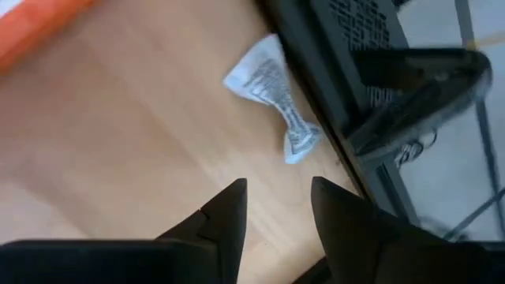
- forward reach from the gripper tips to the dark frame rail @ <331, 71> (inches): 0.6
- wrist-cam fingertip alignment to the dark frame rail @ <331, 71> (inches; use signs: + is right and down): [+0.9, -1.8]
